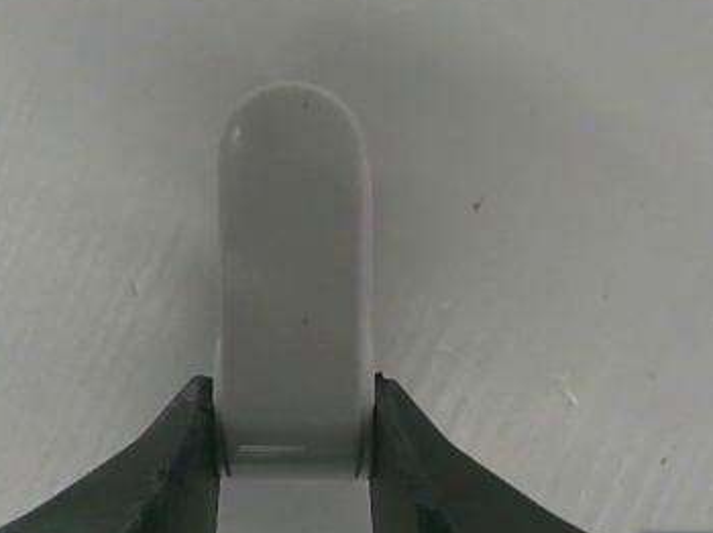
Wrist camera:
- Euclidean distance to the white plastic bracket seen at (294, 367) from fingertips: 3.0cm
